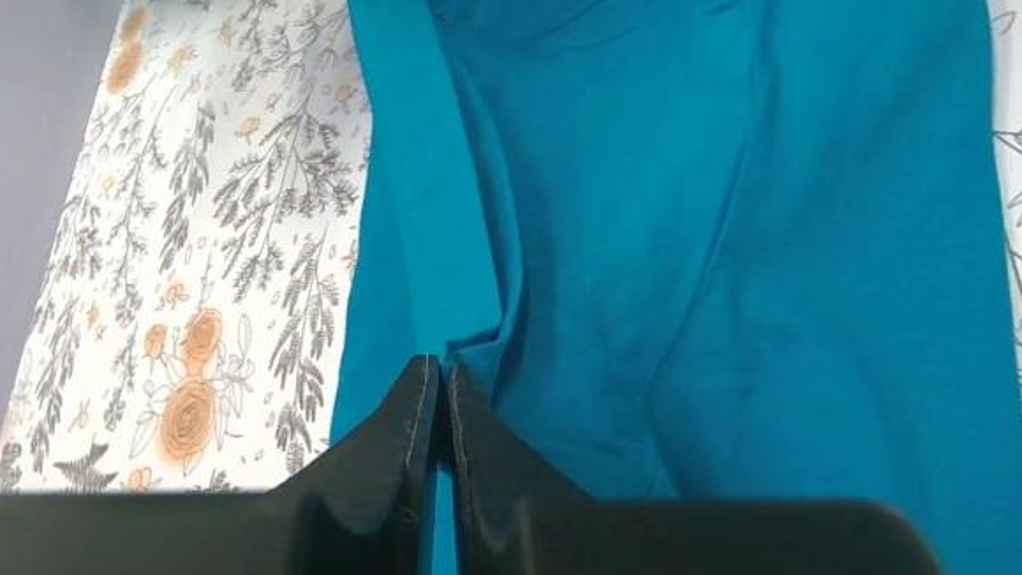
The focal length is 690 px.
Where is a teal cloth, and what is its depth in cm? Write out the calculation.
Pixel: (681, 186)
Edge pixels: (355, 282), (1005, 282)
Span in the image = 1005 - 355 = 650 px
Actual span ≈ 21.3 cm
Depth = focal length × actual span / span in the image = 690 × 21.3 / 650 = 22.6 cm
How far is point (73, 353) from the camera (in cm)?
40.7
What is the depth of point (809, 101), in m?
0.206
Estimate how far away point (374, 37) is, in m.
0.215
